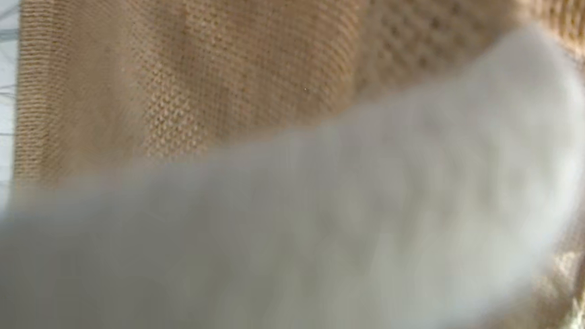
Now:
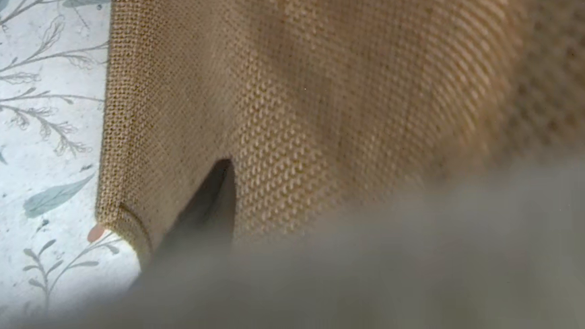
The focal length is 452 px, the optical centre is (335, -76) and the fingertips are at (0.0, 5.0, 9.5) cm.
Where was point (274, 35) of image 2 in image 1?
[177, 46]
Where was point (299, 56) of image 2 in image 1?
[200, 66]
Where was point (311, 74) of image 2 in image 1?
[210, 84]
